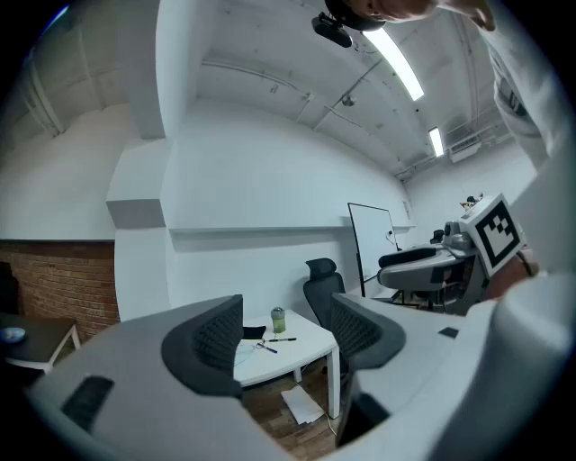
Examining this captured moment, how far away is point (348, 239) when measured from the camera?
1763mm

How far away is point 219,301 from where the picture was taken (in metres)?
0.074

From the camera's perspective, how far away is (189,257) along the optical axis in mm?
896

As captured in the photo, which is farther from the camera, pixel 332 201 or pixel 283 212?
pixel 332 201

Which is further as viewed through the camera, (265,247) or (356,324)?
(265,247)

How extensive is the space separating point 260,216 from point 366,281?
1.263 meters

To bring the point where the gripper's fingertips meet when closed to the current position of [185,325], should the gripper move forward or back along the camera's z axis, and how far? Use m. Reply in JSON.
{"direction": "back", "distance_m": 0.067}

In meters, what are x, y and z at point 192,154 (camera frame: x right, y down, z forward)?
(-0.811, -0.635, 0.926)

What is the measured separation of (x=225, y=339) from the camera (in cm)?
6.2

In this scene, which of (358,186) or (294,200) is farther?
(358,186)

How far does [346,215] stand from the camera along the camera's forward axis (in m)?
1.623

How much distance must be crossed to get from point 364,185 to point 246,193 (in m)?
1.985

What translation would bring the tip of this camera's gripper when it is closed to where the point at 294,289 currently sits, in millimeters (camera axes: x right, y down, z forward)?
(58, 520, 1112)

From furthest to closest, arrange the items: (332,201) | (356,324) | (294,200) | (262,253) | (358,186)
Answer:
(358,186), (332,201), (294,200), (262,253), (356,324)

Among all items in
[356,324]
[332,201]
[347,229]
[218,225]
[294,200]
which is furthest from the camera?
[347,229]

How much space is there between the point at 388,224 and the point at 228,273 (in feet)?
7.424

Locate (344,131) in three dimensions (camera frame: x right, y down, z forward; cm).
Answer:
(97.0, -167.3, 194.4)

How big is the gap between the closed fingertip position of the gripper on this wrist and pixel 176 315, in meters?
0.088

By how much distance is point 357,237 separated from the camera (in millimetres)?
1367

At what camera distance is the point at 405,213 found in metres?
2.976

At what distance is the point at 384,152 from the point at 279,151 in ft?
8.533

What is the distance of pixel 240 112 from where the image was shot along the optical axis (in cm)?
128.3

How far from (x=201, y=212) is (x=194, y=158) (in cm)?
50.9

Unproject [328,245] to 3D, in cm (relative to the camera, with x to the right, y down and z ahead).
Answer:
(48.7, 19.4, 156.3)

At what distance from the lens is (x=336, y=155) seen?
193.0 centimetres

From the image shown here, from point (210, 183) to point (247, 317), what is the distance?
1.120 meters

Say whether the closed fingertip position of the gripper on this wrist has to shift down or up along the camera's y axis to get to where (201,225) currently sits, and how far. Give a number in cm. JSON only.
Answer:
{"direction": "up", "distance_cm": 7.8}
